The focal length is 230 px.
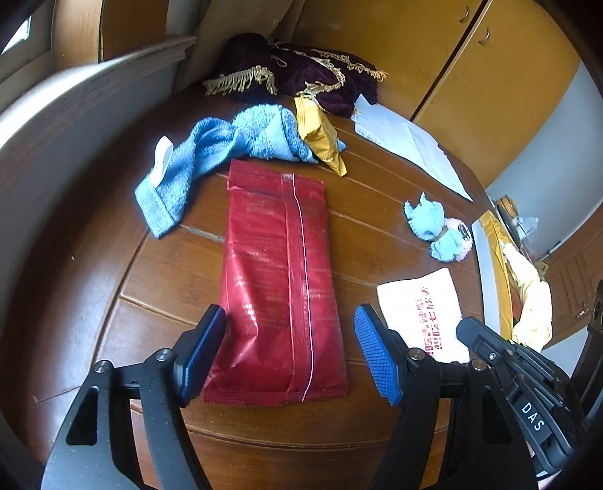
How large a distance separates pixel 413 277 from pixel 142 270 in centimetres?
23.0

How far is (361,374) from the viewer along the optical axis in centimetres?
13.8

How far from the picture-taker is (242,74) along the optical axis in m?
0.256

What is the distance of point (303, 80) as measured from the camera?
316mm

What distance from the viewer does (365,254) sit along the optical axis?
197 mm

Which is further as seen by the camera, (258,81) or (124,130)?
(258,81)

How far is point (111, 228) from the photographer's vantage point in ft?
0.449

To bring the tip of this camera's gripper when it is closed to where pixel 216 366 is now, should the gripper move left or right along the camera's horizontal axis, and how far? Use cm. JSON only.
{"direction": "left", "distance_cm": 3.6}

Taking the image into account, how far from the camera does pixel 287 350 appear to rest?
0.114m

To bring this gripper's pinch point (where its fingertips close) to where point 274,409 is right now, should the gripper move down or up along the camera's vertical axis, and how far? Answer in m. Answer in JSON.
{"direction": "down", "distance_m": 0.060}

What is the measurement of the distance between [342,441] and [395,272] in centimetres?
14.8

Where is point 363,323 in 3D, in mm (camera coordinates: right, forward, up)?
(35, 104, -37)

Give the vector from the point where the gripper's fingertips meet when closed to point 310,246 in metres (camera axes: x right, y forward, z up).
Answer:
(0.014, 0.025, 0.036)

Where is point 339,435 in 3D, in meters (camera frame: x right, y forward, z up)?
(0.032, 0.111, -0.121)

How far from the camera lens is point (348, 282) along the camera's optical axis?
175 millimetres

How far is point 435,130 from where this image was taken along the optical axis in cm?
52.5

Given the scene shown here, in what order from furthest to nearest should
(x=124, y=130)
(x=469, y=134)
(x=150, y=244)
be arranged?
(x=469, y=134) > (x=124, y=130) > (x=150, y=244)

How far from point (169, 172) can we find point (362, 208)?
18.5 cm

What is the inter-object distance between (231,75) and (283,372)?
35.3cm

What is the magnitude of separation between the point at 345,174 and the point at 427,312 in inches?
6.83

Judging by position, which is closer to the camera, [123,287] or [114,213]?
[123,287]

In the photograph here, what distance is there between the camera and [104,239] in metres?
0.131

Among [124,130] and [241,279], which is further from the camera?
[124,130]

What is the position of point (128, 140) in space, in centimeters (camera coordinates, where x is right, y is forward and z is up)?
(-17.4, 18.7, 11.6)

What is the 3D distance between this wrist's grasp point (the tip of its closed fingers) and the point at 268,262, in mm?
30

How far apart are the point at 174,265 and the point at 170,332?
0.146 ft

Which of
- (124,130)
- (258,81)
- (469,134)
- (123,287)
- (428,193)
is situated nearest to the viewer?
(123,287)
